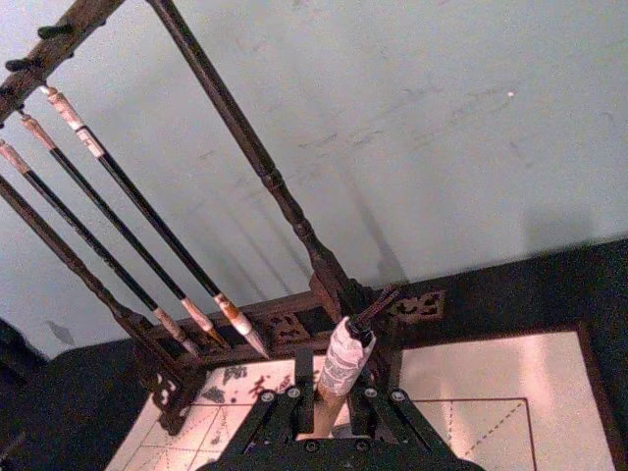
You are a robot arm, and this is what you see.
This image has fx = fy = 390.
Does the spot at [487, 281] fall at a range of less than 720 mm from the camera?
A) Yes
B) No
A
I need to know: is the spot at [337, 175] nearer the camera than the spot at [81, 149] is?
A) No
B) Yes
B
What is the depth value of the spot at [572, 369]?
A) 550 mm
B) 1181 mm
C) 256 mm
C
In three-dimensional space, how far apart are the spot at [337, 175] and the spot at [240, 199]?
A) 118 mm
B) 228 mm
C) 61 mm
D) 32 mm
A
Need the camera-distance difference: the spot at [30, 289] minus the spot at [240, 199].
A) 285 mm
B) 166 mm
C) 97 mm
A
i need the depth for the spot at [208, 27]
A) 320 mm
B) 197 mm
A
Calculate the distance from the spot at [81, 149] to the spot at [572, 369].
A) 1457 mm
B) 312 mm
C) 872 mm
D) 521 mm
D
